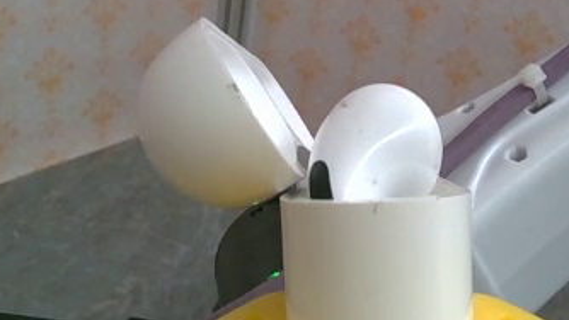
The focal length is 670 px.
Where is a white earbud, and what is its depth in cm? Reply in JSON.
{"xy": [379, 140], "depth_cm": 7.4}
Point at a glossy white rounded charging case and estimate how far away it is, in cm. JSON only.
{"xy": [377, 319], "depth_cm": 6.5}
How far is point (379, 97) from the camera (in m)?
0.078
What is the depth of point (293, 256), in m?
0.069
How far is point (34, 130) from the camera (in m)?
0.736
